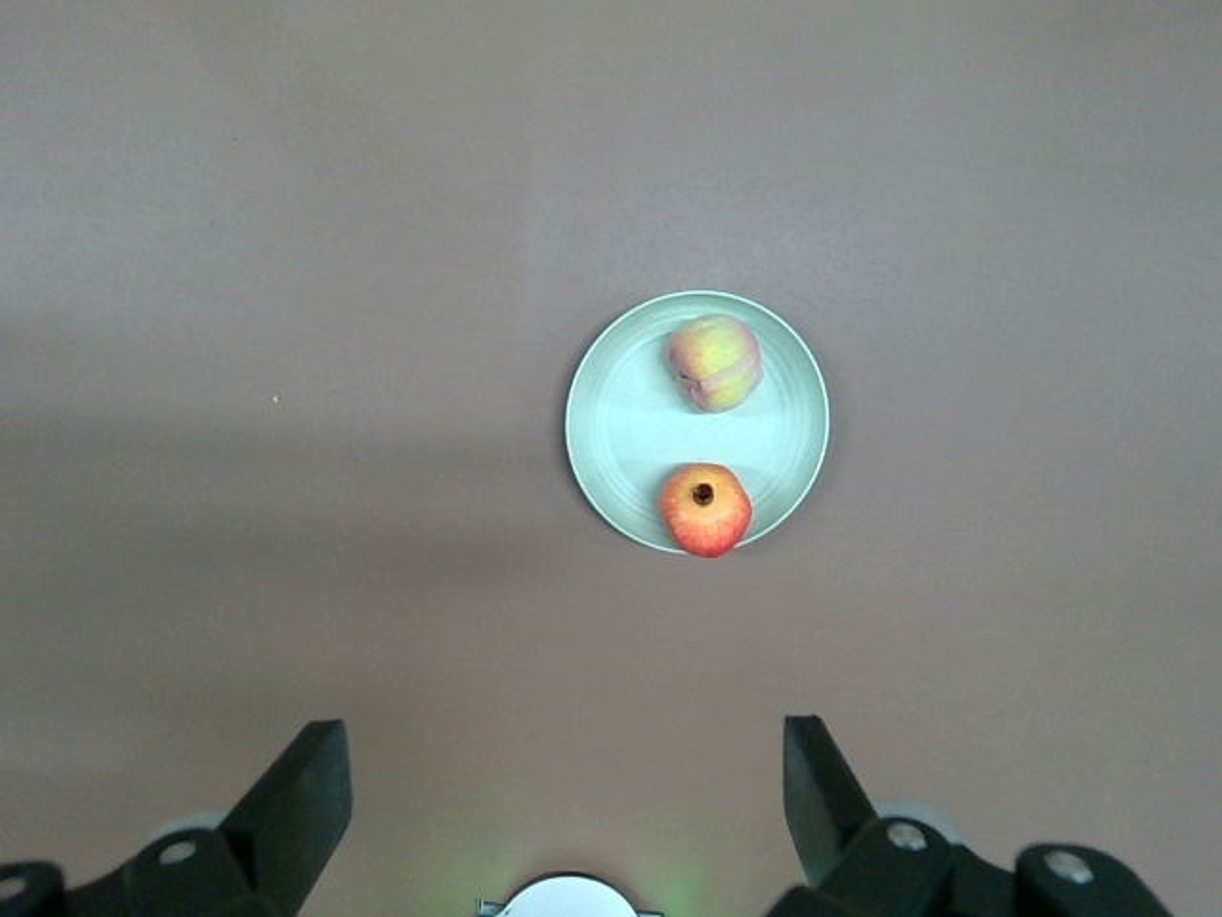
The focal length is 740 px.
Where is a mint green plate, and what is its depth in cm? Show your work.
Position in the image: (634, 428)
Opposite edges: (565, 435), (827, 404)
Apparent size = √((827 - 565)² + (435 - 404)²) = 264 px
Real size ≈ 22.7 cm
Depth = focal length · real size / apparent size = 740 · 22.7 / 264 = 63.6 cm
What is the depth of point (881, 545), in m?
0.67
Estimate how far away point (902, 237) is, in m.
0.63
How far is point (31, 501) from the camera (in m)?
0.65
